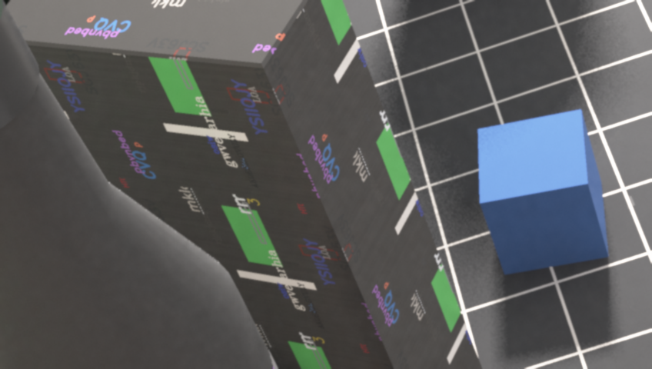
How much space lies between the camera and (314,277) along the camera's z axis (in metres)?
0.465

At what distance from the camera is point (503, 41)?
64.0cm

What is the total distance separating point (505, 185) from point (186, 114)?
0.139 m

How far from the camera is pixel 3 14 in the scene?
0.326 metres

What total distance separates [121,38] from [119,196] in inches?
3.00

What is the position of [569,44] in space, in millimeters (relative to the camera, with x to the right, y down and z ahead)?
(88, -50, 628)

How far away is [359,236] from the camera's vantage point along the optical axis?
456mm

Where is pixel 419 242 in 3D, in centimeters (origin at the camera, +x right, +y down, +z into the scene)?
(2.6, 1.6, 48.6)

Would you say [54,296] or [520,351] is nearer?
[54,296]

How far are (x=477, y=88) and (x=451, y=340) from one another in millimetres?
141

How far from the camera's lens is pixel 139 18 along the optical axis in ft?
1.427

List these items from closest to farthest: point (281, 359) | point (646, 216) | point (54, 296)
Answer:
point (54, 296), point (281, 359), point (646, 216)

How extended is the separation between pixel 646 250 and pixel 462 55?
127 millimetres

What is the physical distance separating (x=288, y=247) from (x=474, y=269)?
0.120m

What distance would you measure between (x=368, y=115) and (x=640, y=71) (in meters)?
0.184

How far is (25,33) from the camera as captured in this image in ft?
1.461

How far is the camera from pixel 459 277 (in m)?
0.564

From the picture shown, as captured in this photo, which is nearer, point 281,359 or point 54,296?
point 54,296

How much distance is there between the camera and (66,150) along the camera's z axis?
34.5 cm

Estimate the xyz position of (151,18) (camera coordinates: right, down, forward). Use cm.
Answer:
(-4.3, -4.1, 43.3)

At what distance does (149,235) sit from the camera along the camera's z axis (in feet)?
1.206

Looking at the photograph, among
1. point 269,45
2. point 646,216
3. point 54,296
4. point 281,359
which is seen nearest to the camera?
point 54,296
